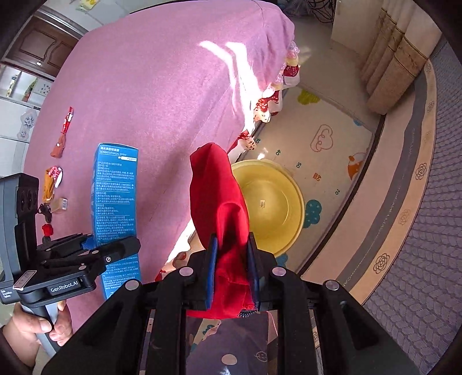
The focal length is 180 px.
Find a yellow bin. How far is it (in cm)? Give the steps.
Location: (271, 194)
Opposite edges: (260, 160), (287, 249)
Apparent size = sqrt((287 - 260)^2 + (249 - 160)^2) = 93 px
Actual size ≈ 25.0 cm
Distance from the camera = focal length * actual size / apparent size = 180 * 25.0 / 93 = 48.4 cm
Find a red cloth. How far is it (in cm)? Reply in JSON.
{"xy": [219, 210], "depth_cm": 10.9}
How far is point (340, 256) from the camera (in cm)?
42.3
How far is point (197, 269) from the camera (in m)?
0.082
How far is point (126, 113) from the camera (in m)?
0.285
